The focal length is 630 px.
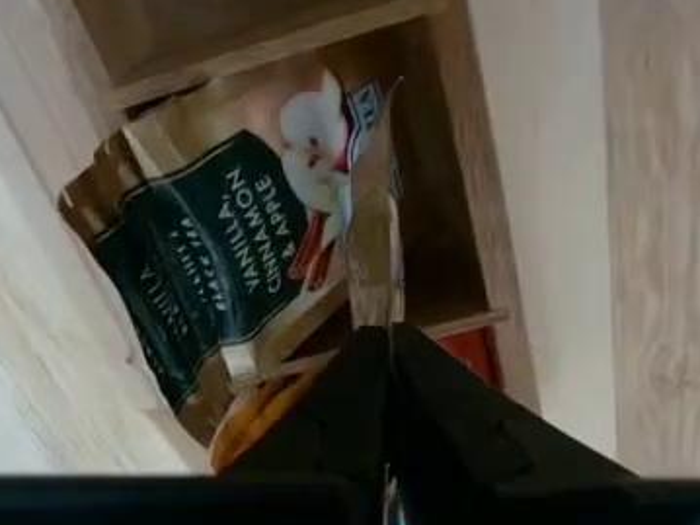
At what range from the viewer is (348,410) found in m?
0.07

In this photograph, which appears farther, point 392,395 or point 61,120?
point 61,120

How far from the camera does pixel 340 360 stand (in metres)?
0.09

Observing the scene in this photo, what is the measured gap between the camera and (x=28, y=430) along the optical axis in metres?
0.24

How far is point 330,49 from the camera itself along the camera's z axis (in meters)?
0.13

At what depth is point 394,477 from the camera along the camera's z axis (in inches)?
3.61

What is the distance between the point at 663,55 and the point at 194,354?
0.14m

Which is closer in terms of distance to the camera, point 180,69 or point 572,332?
point 180,69

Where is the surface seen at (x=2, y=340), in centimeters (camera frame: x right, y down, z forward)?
(-11.9, 2.7, 21.2)

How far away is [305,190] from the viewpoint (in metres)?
0.14

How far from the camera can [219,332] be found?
0.14m

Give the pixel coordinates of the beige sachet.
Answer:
(369,295)

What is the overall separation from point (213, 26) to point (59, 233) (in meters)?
0.08

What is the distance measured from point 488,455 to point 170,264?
8.2cm

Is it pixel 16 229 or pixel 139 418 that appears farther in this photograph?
pixel 139 418

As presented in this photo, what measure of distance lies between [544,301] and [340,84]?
0.379 ft

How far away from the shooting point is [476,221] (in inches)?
5.51

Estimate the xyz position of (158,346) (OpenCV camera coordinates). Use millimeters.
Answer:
(-40, 17, 131)
